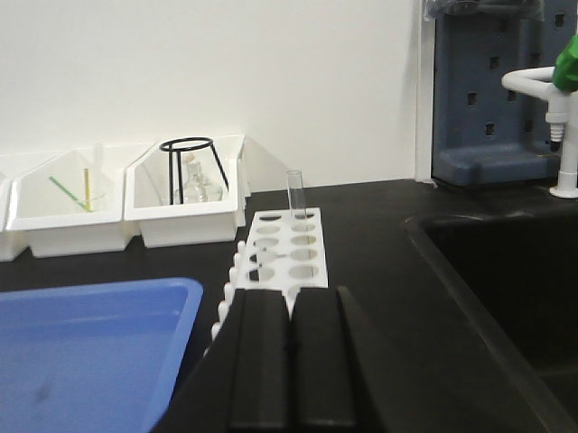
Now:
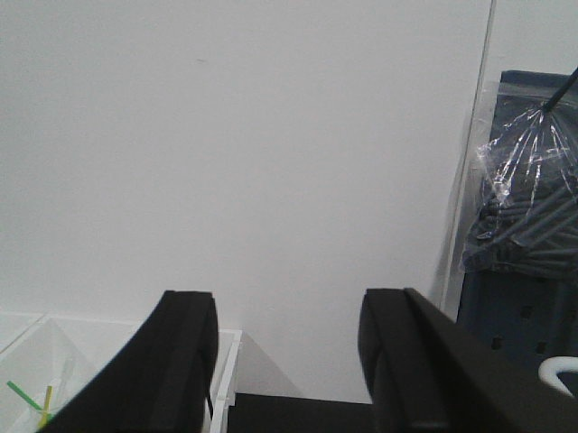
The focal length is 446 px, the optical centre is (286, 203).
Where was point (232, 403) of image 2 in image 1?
[247, 194]
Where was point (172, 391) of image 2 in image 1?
on the gripper
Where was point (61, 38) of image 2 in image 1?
out of view
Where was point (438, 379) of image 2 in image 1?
on the gripper
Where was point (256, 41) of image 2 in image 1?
out of view
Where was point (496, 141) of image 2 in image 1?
out of view
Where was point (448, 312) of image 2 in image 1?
[425, 79]
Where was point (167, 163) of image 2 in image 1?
out of view
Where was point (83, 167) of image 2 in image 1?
out of view
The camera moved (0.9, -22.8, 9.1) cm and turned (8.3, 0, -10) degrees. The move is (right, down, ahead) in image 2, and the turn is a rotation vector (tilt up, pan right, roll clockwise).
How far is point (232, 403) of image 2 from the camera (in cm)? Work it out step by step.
In image 1: (247, 194)
Lens distortion: small
Without the rotation = (247, 194) rotated by (-8.3, 0, 10) degrees = (243, 252)
Disparity in y = 252 − 403 = -151 px
Pixels from centre = 252 − 203 = 49 px
Depth = (focal length × move down − pixels from centre × move ahead) ÷ disparity = (446 × (-22.8) − 49 × 9.1) ÷ (-151) = (-10168.8 − 445.9) ÷ (-151) = -10614.7 ÷ (-151) = 70.3 cm
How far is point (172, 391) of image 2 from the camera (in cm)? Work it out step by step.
In image 1: it moves with the camera, so can't triangulate
Estimated depth ≈ 7.8 cm
